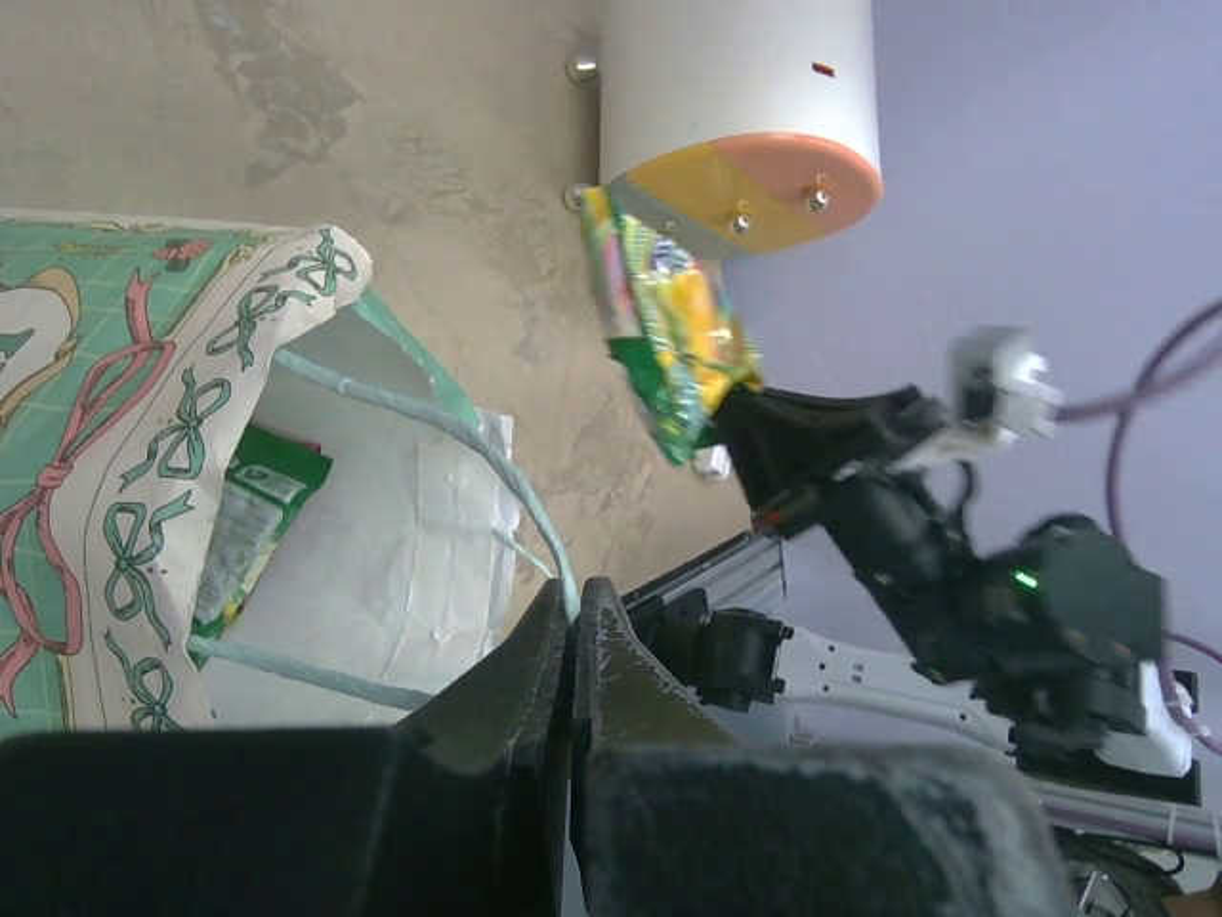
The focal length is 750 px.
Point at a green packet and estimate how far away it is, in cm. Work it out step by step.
Position in the image: (273, 472)
Opposite edges: (196, 632), (293, 439)
Size in pixels = √((293 − 196)² + (632 − 439)²) = 216 px
Actual size ≈ 9.7 cm
Depth = focal length × actual size ÷ size in pixels = 750 × 9.7 ÷ 216 = 33.7 cm
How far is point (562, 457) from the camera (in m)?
0.670
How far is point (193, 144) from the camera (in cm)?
43.0
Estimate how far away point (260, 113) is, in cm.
46.2
